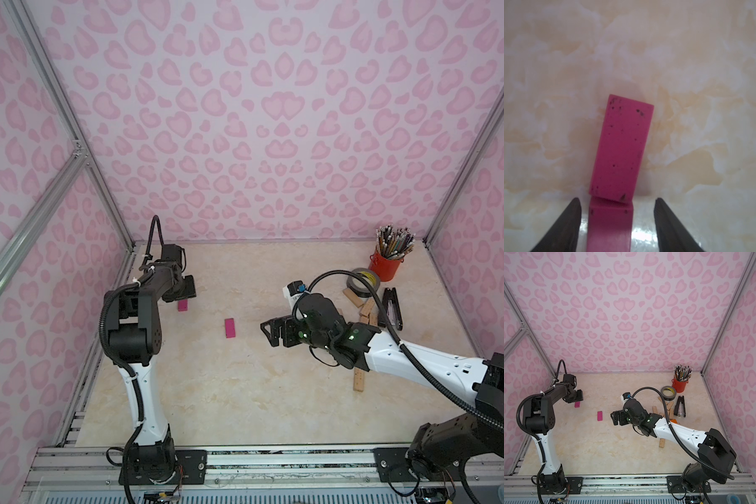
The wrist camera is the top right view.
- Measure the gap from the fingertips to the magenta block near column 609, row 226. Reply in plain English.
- I estimate 17 millimeters.
